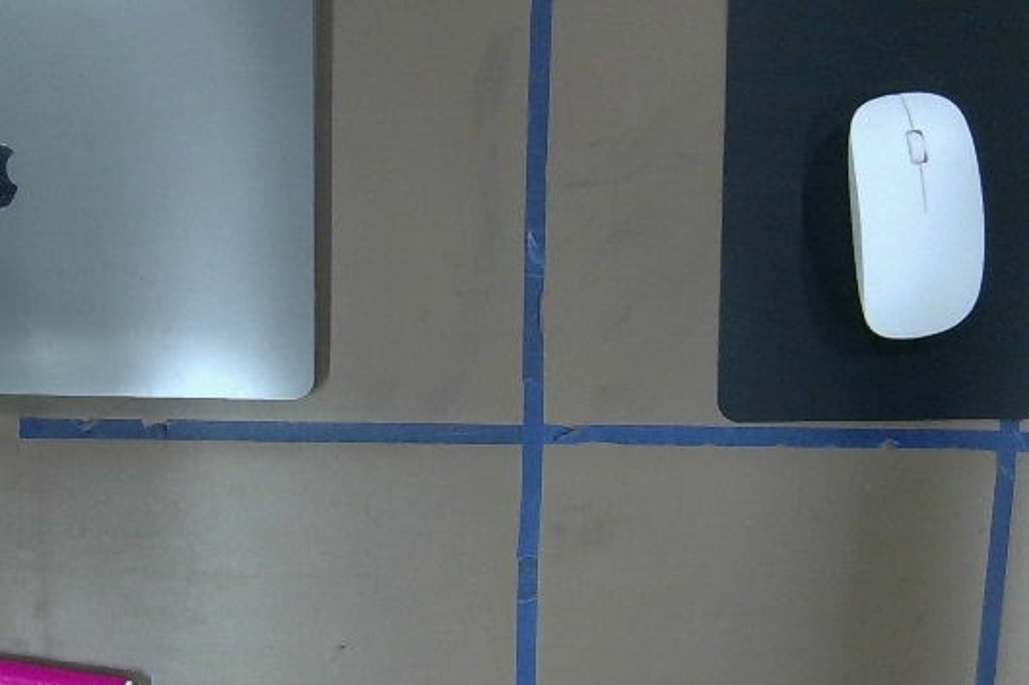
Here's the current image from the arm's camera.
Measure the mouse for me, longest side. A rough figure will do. 11 centimetres
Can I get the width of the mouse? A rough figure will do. 6 centimetres
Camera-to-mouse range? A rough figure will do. 41 centimetres
